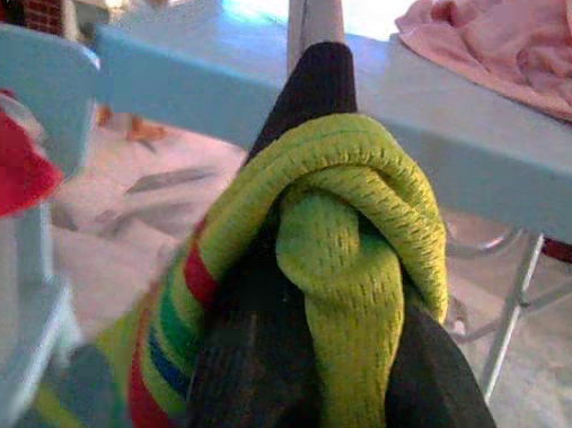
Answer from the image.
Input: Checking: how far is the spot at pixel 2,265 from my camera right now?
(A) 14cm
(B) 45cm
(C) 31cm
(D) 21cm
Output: (B) 45cm
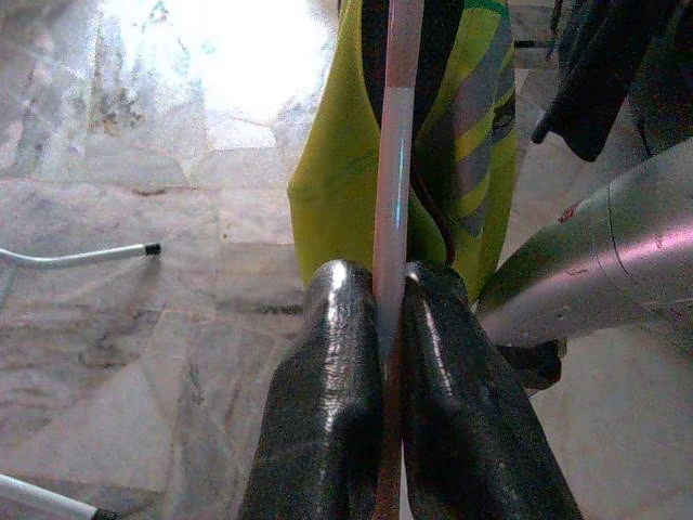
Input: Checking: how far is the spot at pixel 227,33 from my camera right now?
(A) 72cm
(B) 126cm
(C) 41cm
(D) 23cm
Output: (B) 126cm
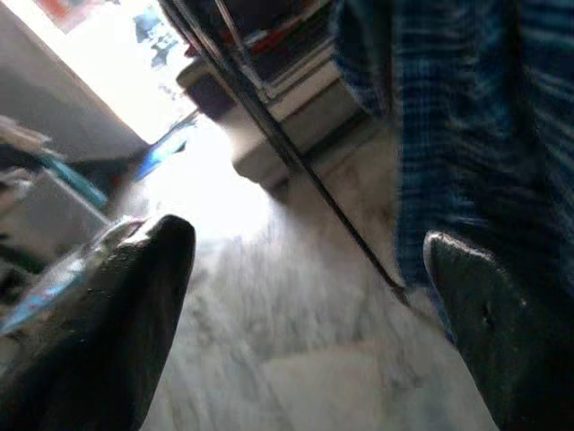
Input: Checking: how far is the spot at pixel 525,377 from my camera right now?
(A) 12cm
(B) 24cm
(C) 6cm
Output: (C) 6cm
